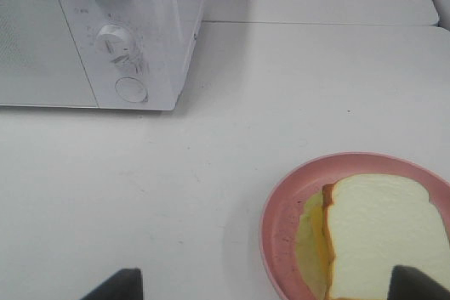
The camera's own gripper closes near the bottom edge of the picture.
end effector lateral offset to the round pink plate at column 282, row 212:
Right by 0.024 m
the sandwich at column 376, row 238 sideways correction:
Right by 0.098 m
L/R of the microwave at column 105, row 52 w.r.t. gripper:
Left
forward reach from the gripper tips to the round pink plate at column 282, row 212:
0.289 m
